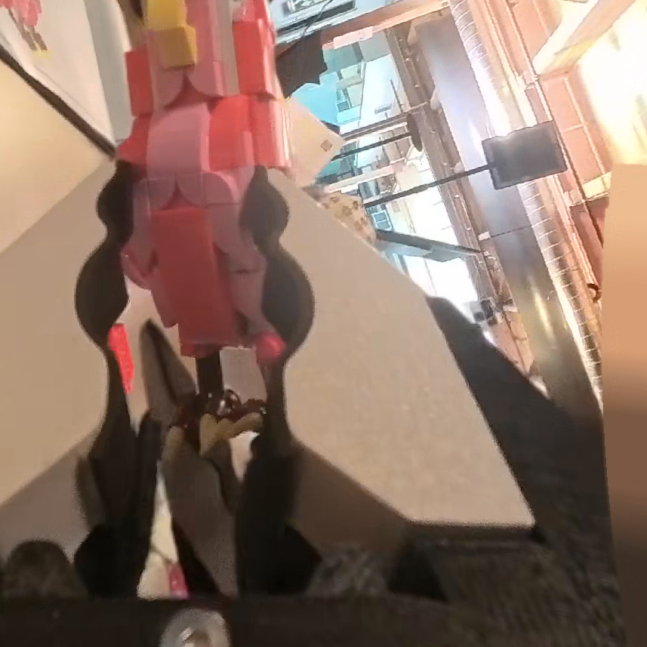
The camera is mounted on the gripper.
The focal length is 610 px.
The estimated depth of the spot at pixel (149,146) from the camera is 0.128 meters.
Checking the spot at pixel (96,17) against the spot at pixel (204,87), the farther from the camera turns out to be the spot at pixel (96,17).
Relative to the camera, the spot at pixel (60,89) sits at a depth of 0.283 meters.
